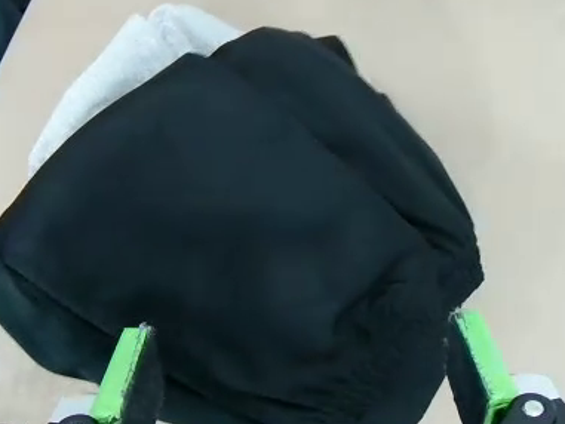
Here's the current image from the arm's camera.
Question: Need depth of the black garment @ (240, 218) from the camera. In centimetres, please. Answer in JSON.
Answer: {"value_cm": 21.7}

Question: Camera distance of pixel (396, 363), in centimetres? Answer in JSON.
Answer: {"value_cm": 27.3}

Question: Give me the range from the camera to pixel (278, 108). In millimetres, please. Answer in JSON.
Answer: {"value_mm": 224}

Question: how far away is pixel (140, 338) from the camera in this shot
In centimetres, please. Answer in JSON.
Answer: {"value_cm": 13.1}

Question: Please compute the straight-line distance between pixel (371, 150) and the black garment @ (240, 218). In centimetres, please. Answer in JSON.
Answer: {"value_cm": 7.3}

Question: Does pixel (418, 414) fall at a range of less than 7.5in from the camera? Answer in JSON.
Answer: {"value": false}

